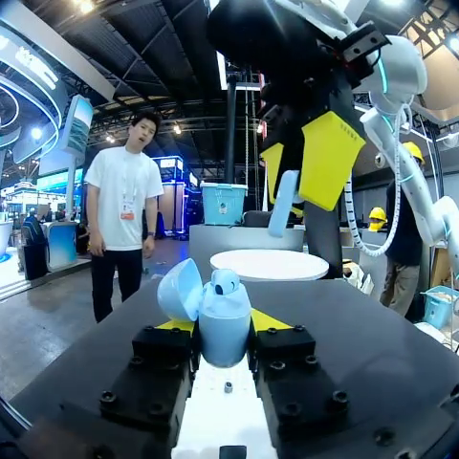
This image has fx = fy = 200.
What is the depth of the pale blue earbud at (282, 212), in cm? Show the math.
True size ≈ 3.0 cm
Edges: (276, 236), (294, 170)
Apparent size = √((294 − 276)² + (236 − 170)²) = 68 px
Depth = focal length × true size / apparent size = 200 × 3.0 / 68 = 8.8 cm
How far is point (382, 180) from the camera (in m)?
3.138
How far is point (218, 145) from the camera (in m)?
5.768
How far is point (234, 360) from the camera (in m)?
0.090
